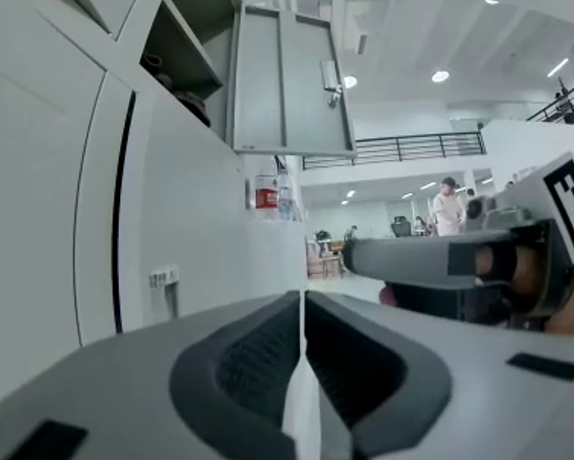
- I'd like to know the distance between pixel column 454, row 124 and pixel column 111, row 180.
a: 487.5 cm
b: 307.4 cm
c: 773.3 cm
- c
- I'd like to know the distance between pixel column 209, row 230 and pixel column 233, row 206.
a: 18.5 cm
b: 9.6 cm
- b
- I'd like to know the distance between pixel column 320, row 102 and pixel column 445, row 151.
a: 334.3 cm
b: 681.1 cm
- b
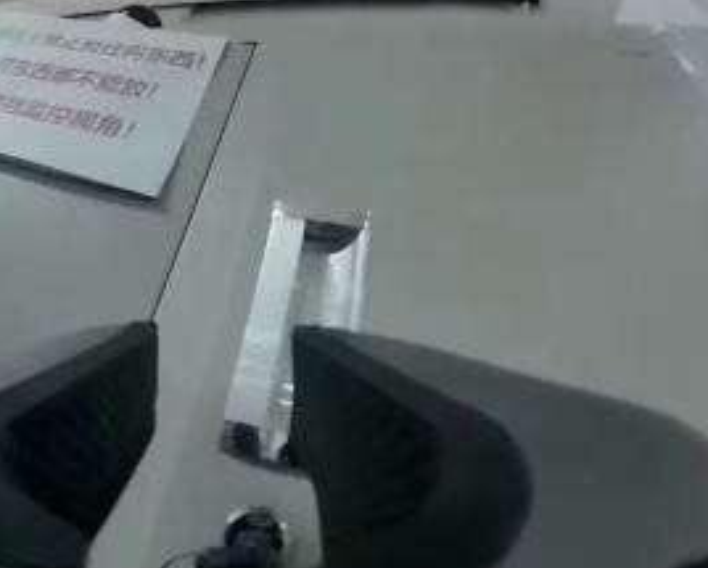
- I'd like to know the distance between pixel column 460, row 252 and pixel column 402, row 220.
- 2.9 cm.
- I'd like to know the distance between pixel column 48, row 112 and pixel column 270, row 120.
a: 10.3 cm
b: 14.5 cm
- b
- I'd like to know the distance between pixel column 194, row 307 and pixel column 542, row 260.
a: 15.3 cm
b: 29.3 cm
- a
